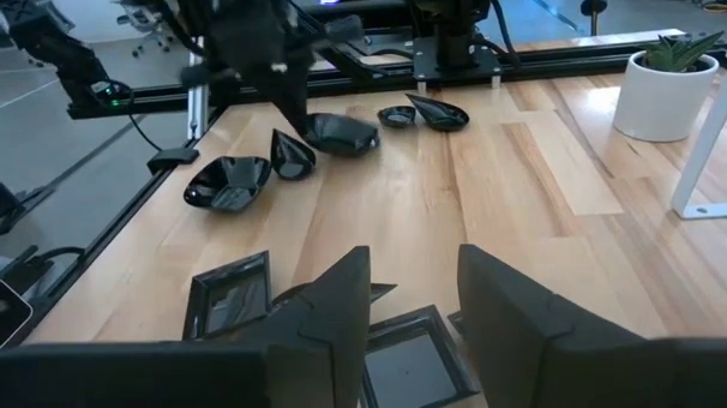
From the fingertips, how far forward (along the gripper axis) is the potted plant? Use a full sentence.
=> The fingertips would draw level with the potted plant after a forward move of 0.305m.
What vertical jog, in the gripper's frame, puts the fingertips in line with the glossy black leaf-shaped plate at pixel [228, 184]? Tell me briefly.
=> Shift 0.074m down.
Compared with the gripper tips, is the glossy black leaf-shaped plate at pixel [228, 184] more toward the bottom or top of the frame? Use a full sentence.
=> The glossy black leaf-shaped plate at pixel [228, 184] is closer to the top edge than the gripper tips.
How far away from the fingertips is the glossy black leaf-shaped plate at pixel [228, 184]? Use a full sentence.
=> From the fingertips, the distance to the glossy black leaf-shaped plate at pixel [228, 184] comes to 0.333m.
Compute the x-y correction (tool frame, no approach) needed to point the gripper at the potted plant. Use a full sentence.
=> Pointing the fingers straight at the potted plant calls for a shift of 0.275m right and 0.037m up.
